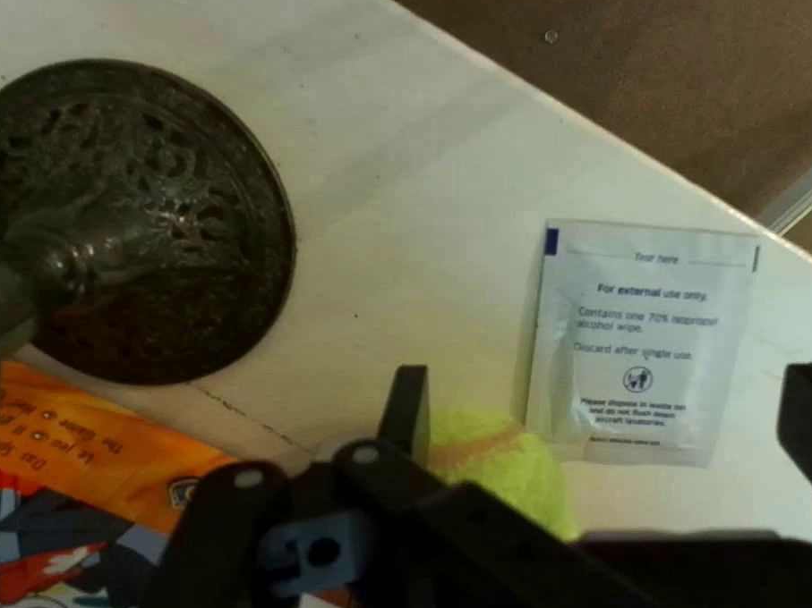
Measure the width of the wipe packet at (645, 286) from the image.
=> The wipe packet at (645, 286): about 6.2 cm.
